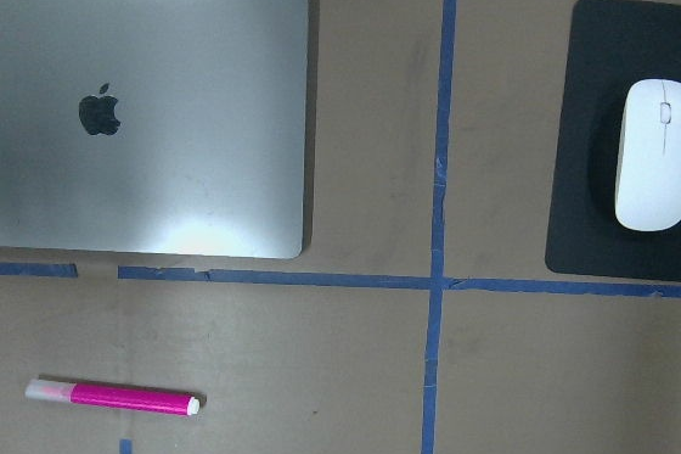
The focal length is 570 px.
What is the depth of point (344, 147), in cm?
43.2
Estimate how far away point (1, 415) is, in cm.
45.7
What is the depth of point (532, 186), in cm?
44.0
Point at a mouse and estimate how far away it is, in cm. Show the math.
Location: (658, 153)
Edge pixels: (651, 231), (666, 81)
Size in pixels = √((666 - 651)² + (231 - 81)²) = 151 px
Actual size ≈ 11.0 cm
Depth = focal length · actual size / size in pixels = 570 · 11.0 / 151 = 41.5 cm
